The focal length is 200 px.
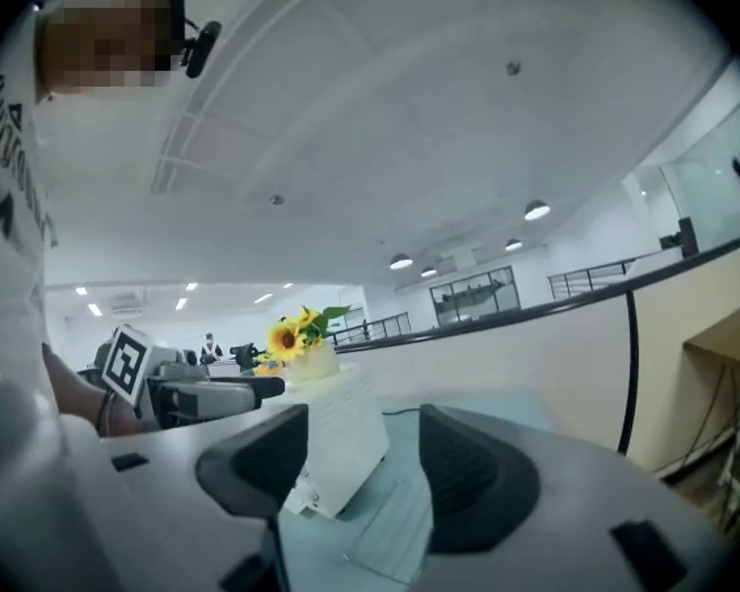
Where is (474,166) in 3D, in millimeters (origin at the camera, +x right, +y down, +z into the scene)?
(1902, -2374, 3065)

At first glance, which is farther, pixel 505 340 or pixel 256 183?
pixel 256 183

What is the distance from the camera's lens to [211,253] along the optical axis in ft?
7.977

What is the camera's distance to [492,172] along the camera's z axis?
319.4 cm

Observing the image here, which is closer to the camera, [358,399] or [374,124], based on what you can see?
[358,399]

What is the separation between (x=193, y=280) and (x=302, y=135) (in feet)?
8.041

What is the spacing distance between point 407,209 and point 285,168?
2.549 metres

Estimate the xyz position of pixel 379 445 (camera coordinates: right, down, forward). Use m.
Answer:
(0.028, 0.372, 0.418)

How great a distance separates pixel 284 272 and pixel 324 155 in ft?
6.922

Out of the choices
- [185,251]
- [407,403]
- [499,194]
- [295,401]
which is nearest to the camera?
[295,401]

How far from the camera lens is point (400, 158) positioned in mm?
2845

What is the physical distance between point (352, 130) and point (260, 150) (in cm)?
124.8

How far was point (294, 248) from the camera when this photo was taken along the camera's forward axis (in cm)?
365.5

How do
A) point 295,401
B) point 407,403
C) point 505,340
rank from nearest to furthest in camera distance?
1. point 295,401
2. point 505,340
3. point 407,403

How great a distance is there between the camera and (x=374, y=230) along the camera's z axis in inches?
180.15

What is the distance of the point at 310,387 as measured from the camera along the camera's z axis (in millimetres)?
358

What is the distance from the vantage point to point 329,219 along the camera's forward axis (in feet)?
12.808

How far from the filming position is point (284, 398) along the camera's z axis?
1.031 feet

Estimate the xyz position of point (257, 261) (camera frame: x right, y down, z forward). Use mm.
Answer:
(-1902, -602, 3070)

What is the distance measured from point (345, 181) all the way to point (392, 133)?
1.083 meters

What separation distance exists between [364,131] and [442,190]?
2064 millimetres

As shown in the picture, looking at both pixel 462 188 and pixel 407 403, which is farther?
pixel 462 188

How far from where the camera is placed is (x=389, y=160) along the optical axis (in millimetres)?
2861
